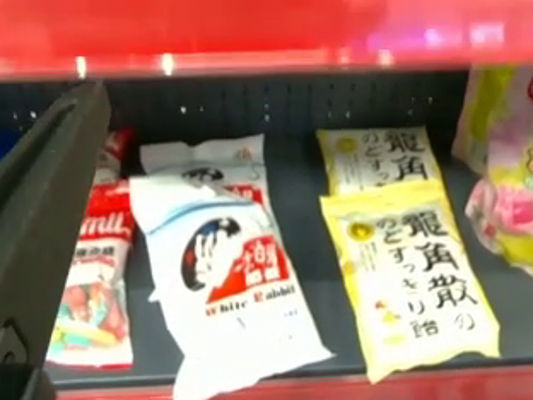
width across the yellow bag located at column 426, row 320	11.6 cm
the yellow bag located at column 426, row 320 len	17.7 cm
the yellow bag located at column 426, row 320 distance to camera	47.9 cm
